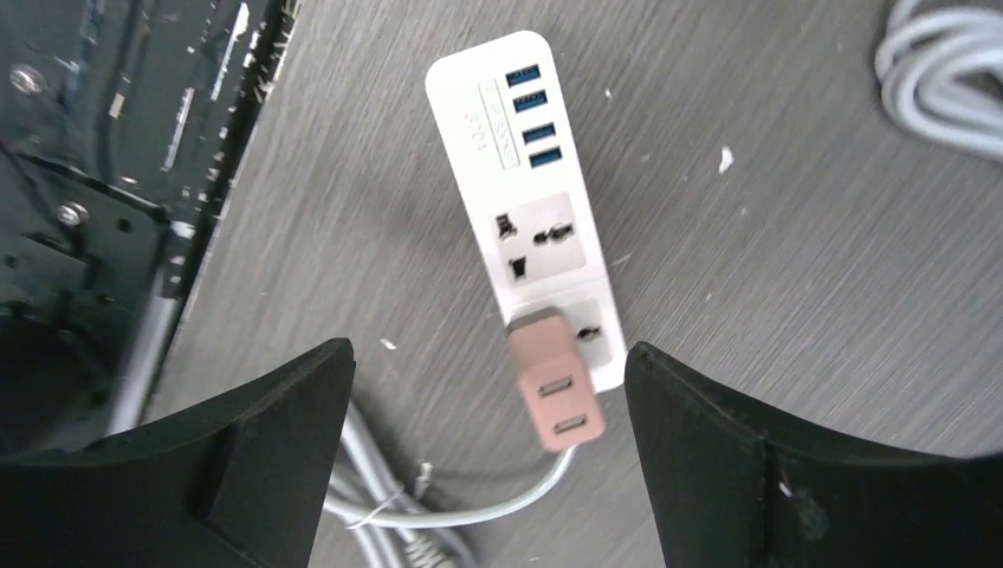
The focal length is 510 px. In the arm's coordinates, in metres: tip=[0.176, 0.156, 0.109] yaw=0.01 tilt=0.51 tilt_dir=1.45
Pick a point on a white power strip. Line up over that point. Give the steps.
White power strip: pixel (492, 88)
Where the gripper would land: (473, 251)
Error right in the image ~ 0.008 m
Error up in the image ~ 0.072 m
Image right, in the arm's axes = (cos(yaw), sin(yaw)) = (cos(0.01), sin(0.01)) = (1.000, 0.010)
Image up, in the arm's axes = (-sin(yaw), cos(yaw)) = (-0.010, 1.000)
Move = error right * image right + error up * image up = 0.008 * (1.000, 0.010) + 0.072 * (-0.010, 1.000) = (0.007, 0.072) m
Goal = tip + move = (0.176, 0.156) + (0.007, 0.072) = (0.183, 0.228) m
Length of the move = sqrt(0.007**2 + 0.072**2) = 0.072 m
Already lined up (within 0.02 m)? 0.072 >= 0.02, so no
